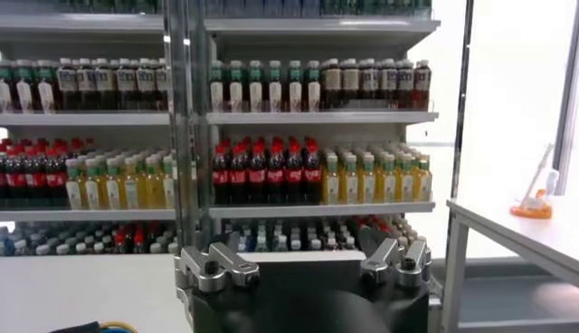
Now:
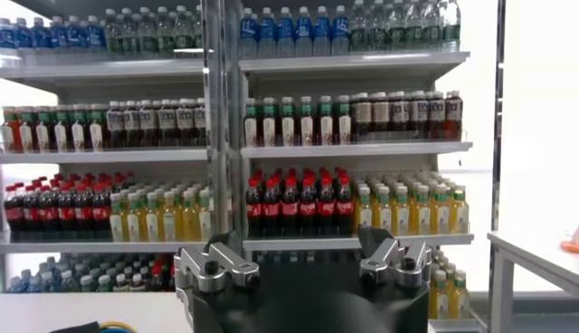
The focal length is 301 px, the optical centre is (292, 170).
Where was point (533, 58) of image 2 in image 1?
[502, 33]
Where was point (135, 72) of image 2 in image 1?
[88, 27]
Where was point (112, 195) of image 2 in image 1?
[68, 161]
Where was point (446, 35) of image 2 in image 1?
[418, 2]
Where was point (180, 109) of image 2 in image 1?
[140, 70]
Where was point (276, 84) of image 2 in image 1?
[244, 46]
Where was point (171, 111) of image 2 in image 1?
[130, 72]
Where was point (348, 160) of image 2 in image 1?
[317, 128]
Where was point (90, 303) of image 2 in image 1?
[35, 266]
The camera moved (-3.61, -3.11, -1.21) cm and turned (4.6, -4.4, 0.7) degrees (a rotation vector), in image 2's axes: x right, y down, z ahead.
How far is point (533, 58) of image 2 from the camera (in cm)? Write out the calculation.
Same point in image 1: (502, 33)
Lens distortion: small
Corrected for the turn = (502, 33) rotated by (-4.6, 4.4, -0.7) degrees = (529, 52)
Shift in y = 52 - 58 = -6 px, too small to triangulate
Depth ≈ 155.4 cm
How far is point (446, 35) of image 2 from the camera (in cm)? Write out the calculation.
Same point in image 1: (418, 2)
Lens distortion: small
Corrected for the turn = (418, 2) rotated by (-4.6, 4.4, -0.7) degrees = (438, 26)
Shift in y = 26 - 35 = -9 px, too small to triangulate
Depth ≈ 113.9 cm
